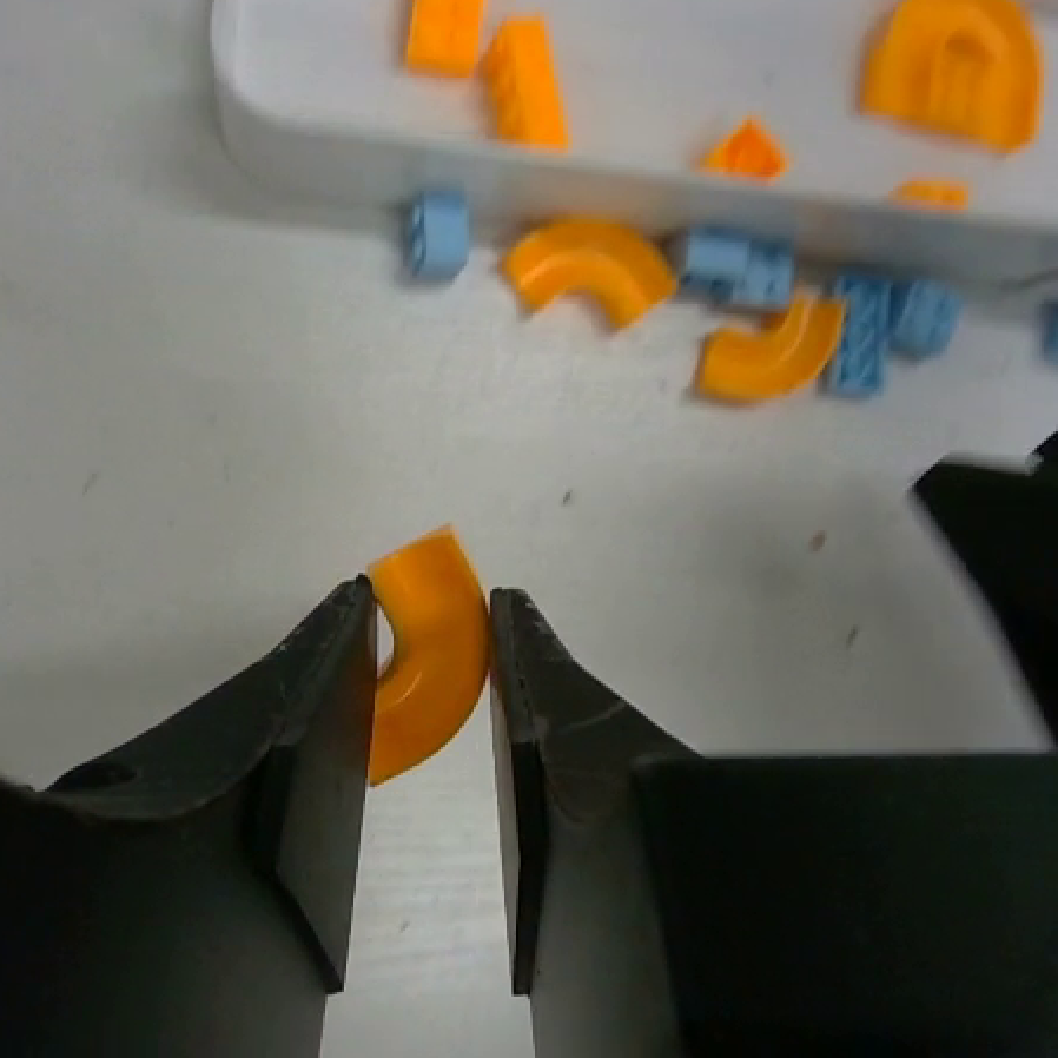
Prompt: Is the left half of the image free of the part of the white tray at x=691, y=31?
Response: yes

Prompt: If this photo were rotated 180 degrees, would the white tray at x=691, y=31 end up left of centre?
Response: yes

